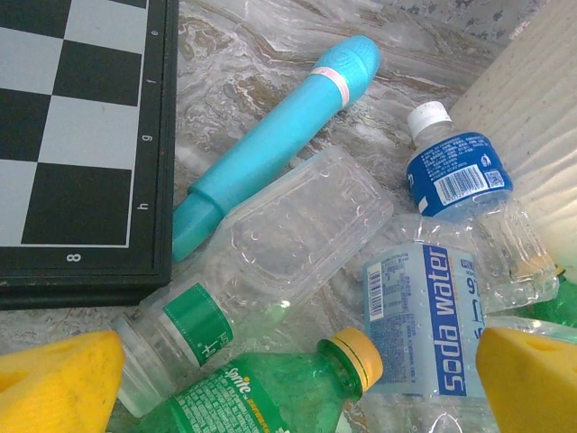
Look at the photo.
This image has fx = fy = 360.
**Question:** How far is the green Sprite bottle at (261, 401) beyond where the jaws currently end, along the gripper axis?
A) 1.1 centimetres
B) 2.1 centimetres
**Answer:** B

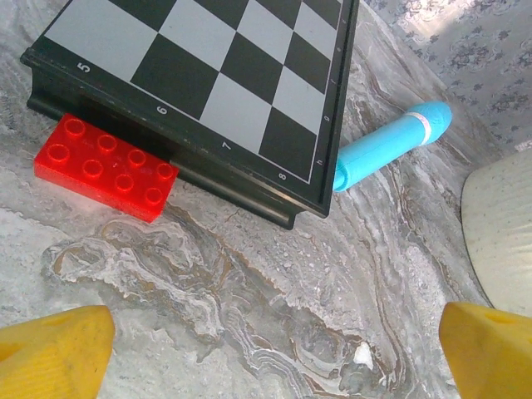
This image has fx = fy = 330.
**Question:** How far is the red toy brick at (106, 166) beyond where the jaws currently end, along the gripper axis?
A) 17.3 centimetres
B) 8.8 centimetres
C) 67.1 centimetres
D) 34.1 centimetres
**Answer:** B

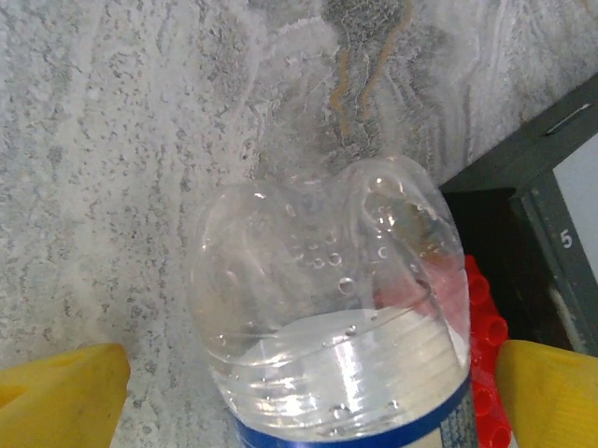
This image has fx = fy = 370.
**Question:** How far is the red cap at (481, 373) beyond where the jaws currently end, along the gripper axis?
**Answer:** 1.7 centimetres.

